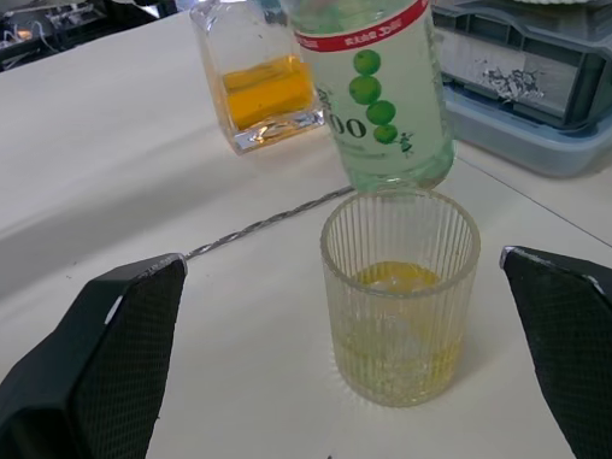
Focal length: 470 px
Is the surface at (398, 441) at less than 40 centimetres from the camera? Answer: Yes
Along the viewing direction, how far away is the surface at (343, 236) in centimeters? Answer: Somewhere near 22 centimetres.
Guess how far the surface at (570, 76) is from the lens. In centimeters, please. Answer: The camera is 32 centimetres from the surface at (570, 76).
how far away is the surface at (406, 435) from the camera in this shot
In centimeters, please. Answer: Looks like 23 centimetres.
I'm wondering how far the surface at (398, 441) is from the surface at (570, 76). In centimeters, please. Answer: 26 centimetres or so.
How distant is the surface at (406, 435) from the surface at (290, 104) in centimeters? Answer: It's about 28 centimetres.
